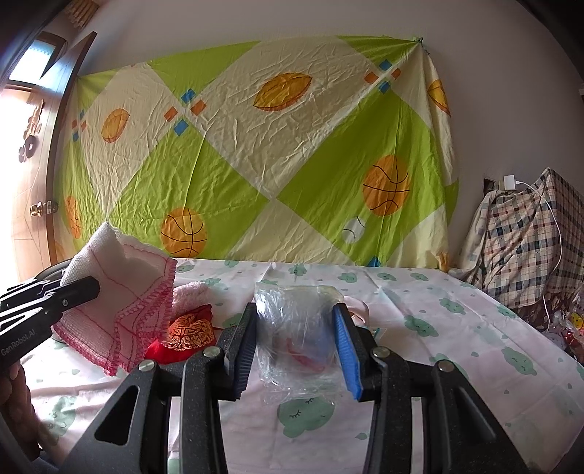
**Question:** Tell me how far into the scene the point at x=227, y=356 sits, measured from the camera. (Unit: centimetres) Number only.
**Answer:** 7.4

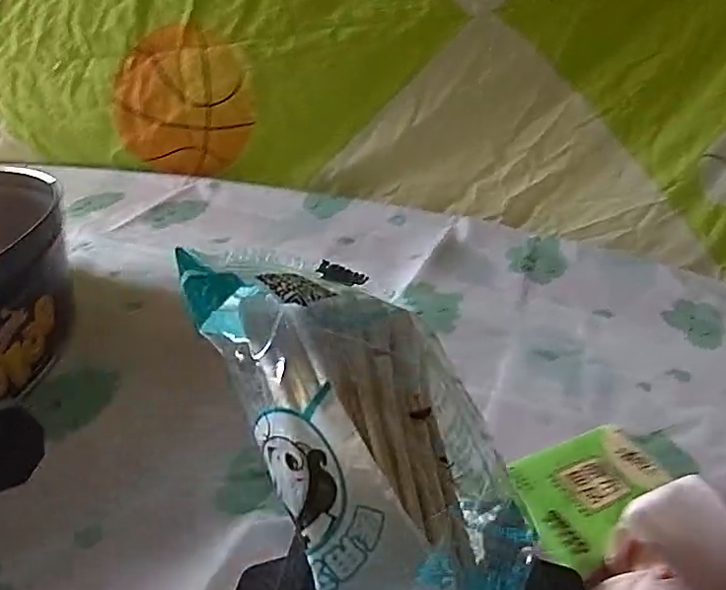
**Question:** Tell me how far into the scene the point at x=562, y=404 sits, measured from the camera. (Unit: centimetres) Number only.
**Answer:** 27.1

